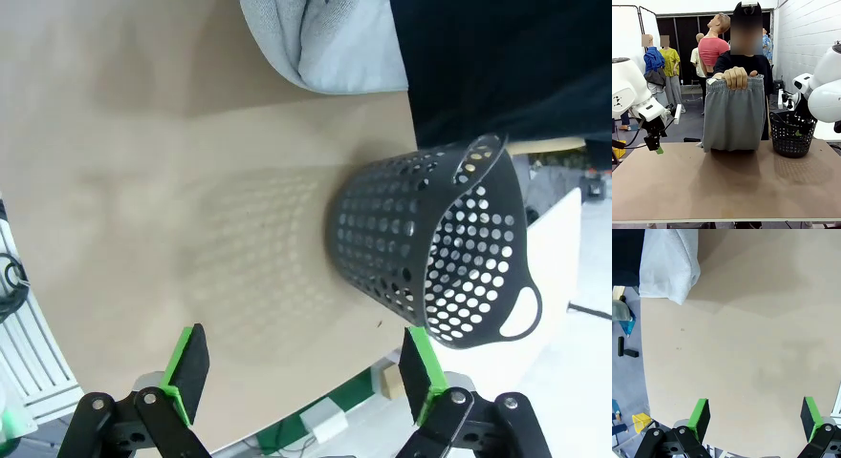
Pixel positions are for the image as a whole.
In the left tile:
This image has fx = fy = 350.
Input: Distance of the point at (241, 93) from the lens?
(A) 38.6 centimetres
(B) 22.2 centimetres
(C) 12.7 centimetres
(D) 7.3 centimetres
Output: (A)
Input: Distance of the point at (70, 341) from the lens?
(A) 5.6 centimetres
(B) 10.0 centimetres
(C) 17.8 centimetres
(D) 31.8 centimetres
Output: (D)
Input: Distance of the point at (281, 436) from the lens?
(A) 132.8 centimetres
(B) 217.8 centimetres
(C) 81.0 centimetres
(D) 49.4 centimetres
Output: (A)
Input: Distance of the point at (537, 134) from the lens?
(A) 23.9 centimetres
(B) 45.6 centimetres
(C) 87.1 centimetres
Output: (B)
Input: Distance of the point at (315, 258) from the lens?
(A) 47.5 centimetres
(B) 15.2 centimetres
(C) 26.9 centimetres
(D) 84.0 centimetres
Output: (A)
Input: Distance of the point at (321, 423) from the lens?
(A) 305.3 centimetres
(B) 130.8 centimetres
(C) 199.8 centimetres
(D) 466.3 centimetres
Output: (B)
